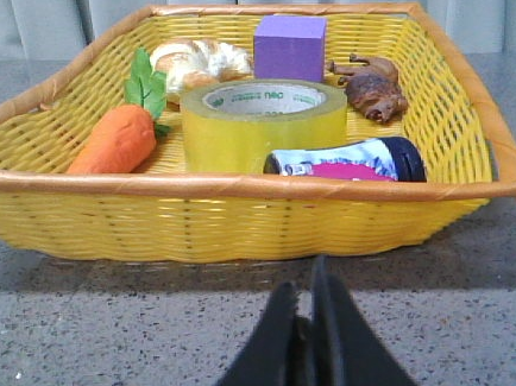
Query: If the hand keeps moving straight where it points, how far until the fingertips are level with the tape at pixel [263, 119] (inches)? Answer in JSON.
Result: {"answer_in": 9.2}
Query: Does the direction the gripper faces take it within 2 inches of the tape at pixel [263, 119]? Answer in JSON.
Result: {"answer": true}
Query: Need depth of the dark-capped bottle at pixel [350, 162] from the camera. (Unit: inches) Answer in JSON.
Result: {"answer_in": 11.8}
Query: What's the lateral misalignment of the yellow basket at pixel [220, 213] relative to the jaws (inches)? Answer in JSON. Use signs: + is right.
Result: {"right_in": -1.5}
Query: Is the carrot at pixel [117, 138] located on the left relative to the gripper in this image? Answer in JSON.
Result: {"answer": true}
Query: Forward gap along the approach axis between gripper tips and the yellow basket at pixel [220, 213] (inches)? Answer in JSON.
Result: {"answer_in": 5.6}
